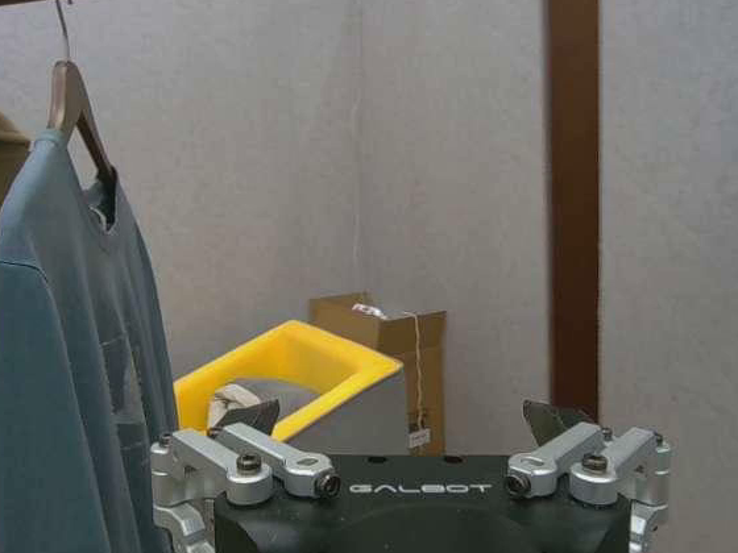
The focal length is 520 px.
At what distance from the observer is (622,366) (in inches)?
52.87

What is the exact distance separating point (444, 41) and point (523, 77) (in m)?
0.414

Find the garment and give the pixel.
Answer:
[67,368]

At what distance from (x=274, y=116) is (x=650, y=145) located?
145.9 cm

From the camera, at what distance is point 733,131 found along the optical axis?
106.9cm

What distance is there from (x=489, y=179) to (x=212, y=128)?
3.606 ft

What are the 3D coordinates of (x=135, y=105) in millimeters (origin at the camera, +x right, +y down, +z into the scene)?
(-857, -626, 1912)

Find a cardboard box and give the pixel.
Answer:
[384, 328]

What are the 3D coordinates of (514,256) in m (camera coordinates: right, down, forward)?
(0.467, -0.065, 1.649)

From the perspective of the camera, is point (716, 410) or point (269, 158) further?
point (269, 158)

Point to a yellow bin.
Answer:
(291,368)

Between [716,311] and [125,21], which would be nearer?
[716,311]

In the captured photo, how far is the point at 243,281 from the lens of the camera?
2161 mm

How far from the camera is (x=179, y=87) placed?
1977mm

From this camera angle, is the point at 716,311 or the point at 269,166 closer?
the point at 716,311

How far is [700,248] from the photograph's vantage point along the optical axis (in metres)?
1.145

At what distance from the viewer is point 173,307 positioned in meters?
2.042

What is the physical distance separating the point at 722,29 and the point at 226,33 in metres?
1.672

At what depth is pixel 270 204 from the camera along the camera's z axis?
7.172 feet

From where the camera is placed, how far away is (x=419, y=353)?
1.937 metres
